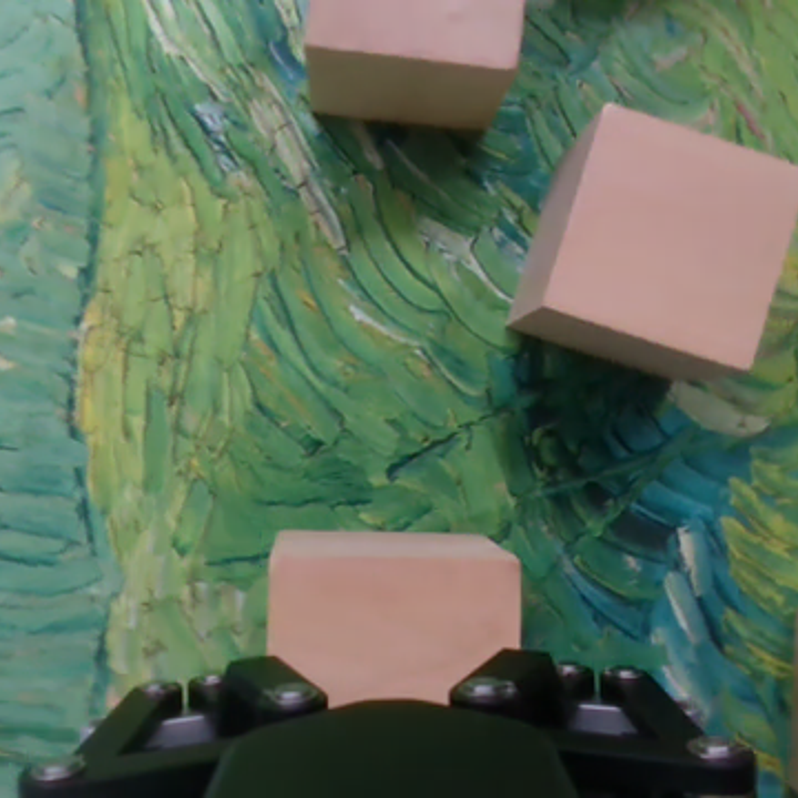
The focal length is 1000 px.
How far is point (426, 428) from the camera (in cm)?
32.5
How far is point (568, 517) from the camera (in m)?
0.328
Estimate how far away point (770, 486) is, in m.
0.333
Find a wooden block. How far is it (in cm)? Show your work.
Position in the image: (411, 63)
Endpoints: (309, 65), (517, 65)
Span in the image = 517 - 309 = 208 px
True span ≈ 5.8 cm
Depth = focal length · true span / span in the image = 1000 · 5.8 / 208 = 27.9 cm
